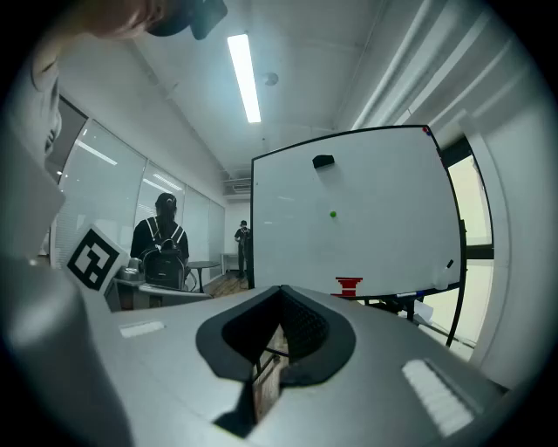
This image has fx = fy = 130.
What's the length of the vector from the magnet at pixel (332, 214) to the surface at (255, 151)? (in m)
Straight line: 3.32m.
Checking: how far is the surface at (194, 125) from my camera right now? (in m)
About 2.10m.
